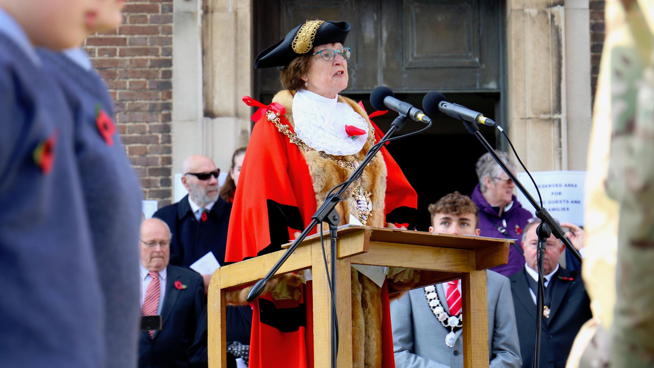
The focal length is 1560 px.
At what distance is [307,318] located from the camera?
6.64m

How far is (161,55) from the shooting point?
14.0 metres

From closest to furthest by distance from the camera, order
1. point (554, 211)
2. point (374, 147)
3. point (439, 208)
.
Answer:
point (374, 147) → point (439, 208) → point (554, 211)

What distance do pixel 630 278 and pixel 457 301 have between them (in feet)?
20.8

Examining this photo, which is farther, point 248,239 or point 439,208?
point 439,208

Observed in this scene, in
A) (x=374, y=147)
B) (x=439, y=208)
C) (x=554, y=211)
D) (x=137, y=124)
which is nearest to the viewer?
(x=374, y=147)

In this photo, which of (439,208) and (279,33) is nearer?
(439,208)

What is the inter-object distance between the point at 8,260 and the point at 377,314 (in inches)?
193

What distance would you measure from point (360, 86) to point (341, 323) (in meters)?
9.19

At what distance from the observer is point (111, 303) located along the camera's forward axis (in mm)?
2373

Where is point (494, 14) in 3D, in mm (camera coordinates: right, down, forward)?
(1562, -1578, 14578)

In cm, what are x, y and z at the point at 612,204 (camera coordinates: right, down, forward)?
(43, 3, 236)

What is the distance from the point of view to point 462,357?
8195 mm

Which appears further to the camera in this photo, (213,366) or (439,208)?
(439,208)

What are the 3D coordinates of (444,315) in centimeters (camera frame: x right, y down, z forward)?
(63, 70, 839)

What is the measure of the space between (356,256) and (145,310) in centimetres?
440

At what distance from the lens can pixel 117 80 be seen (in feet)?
46.0

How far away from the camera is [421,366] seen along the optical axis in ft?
26.0

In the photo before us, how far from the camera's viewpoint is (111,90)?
13.9 meters

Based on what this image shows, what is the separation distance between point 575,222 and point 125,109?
444 cm

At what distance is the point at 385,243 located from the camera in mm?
5816

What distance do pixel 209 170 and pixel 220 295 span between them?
5472 mm

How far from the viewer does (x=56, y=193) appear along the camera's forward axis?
2.09 metres
